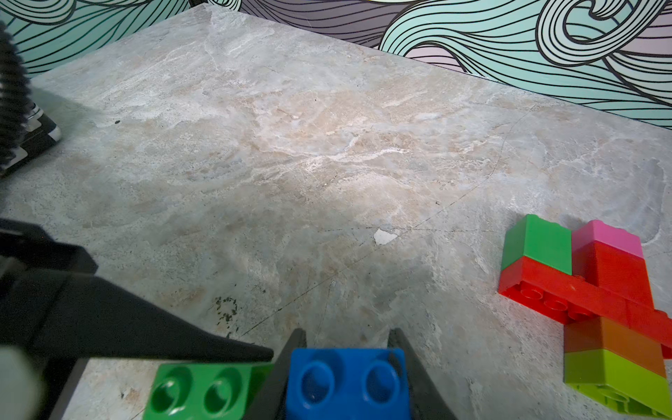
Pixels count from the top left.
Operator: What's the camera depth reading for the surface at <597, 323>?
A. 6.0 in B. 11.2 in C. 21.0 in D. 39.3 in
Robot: A
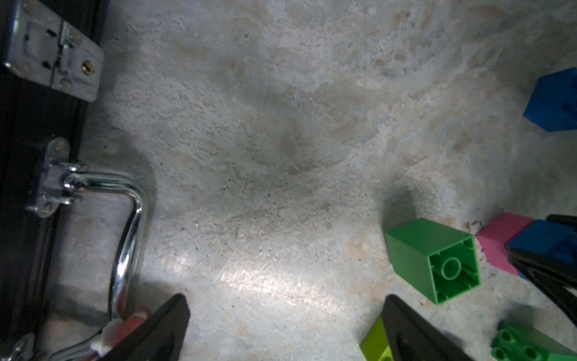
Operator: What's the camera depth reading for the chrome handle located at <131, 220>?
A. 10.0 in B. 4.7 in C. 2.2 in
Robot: B
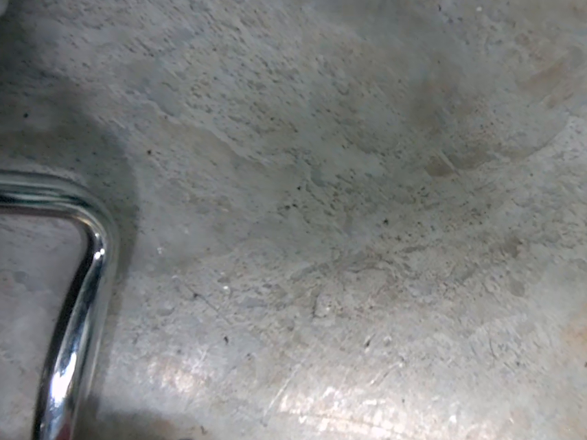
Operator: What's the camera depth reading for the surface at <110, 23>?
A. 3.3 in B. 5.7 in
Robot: B
